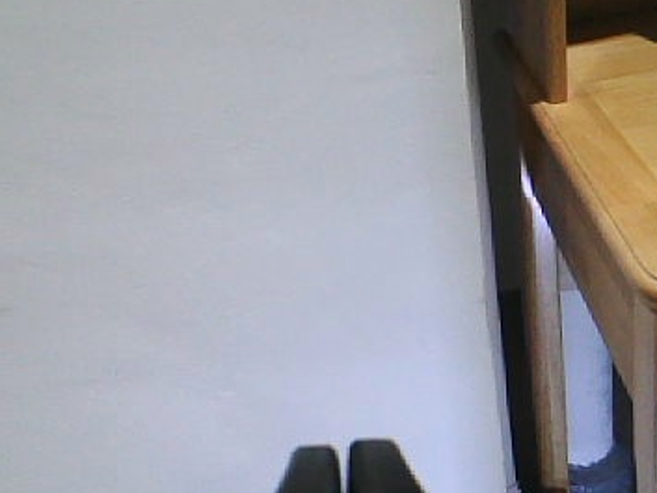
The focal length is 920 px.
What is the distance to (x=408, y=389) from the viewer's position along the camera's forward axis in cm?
89.9

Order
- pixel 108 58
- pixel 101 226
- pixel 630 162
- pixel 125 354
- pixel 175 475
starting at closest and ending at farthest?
pixel 630 162 → pixel 108 58 → pixel 101 226 → pixel 125 354 → pixel 175 475

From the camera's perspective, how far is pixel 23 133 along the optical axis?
30.22 inches

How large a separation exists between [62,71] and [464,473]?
1.815 ft

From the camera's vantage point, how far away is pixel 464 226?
2.677ft

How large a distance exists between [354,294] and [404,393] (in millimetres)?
124

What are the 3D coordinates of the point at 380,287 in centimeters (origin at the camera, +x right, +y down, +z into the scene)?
(4.8, 3.8, 84.4)

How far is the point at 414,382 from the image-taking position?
0.895m

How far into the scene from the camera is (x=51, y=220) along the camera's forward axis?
805 mm

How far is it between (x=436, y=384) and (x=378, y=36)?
0.347 metres

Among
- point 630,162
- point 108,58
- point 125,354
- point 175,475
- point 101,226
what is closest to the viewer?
point 630,162

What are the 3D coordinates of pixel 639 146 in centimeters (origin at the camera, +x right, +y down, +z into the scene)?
(22.3, -7.2, 66.8)

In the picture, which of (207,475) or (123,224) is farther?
(207,475)

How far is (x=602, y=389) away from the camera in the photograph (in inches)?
48.49

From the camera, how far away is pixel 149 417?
0.905m

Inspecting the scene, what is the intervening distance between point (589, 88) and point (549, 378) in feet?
1.546

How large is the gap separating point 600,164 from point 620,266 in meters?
0.118

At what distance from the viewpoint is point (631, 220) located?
57.7 cm

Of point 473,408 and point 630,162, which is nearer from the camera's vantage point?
point 630,162

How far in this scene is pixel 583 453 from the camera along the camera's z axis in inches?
50.06

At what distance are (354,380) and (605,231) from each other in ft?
1.205

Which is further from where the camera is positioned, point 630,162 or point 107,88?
point 107,88

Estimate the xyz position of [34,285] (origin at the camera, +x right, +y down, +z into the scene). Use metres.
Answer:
(-0.264, 0.035, 0.835)
